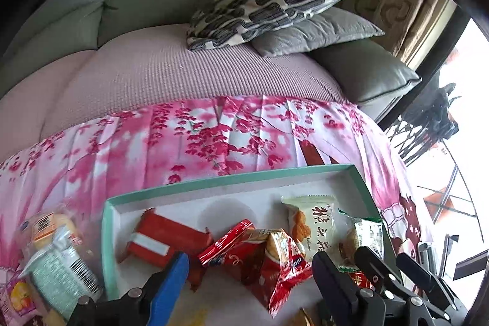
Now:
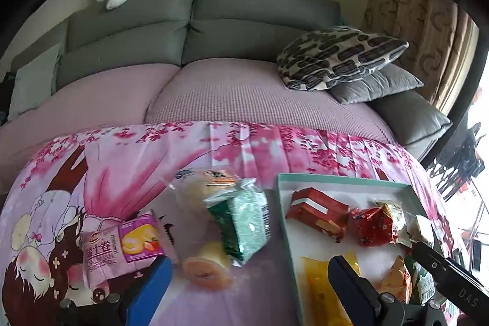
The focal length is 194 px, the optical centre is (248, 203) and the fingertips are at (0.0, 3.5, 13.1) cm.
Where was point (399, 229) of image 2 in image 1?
[321, 249]
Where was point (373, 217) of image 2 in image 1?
[244, 259]
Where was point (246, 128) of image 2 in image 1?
[114, 123]
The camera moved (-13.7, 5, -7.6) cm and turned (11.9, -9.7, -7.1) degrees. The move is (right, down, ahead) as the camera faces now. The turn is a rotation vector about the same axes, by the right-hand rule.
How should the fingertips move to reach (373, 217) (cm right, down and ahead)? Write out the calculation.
Match in image 1: (244, 259)
Lens distortion: too large to triangulate
Estimated depth: about 20.0 cm
Right of the camera: about 15.1 cm
Down from the camera: about 1.7 cm
From the fingertips = (right, down, depth) - fingertips = (15.1, 1.7, 20.0) - (0.0, 3.5, 13.1) = (15.1, -1.8, 6.9) cm
Between the fingers? no
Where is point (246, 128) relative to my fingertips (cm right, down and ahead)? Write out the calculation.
Match in image 1: (114, 123)
Lens distortion: too large to triangulate
Estimated depth: about 33.6 cm
Right of the camera: about -0.4 cm
Down from the camera: about -13.7 cm
From the fingertips = (right, down, depth) - fingertips = (-0.4, -13.7, 33.6) - (0.0, 3.5, 13.1) = (-0.4, -17.2, 20.5) cm
Between the fingers? no
